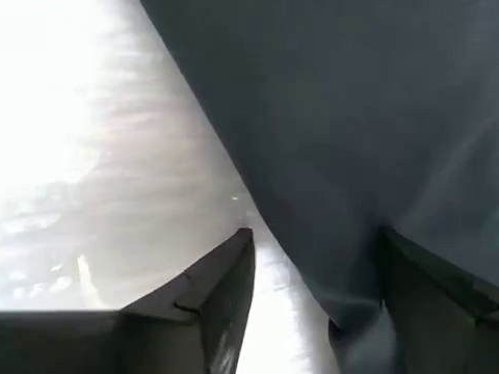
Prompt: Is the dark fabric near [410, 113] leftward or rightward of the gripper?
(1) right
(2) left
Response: 1

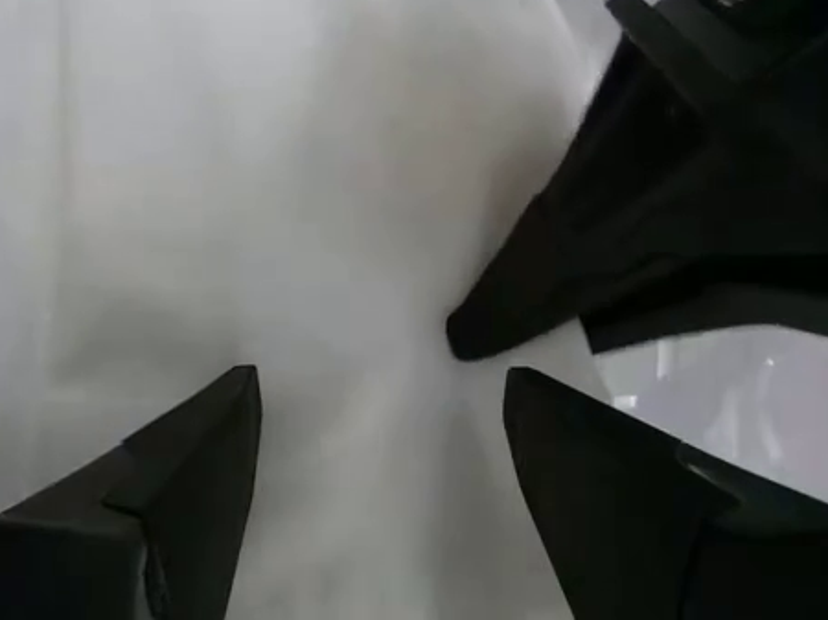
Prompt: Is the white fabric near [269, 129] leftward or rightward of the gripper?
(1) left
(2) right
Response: 1

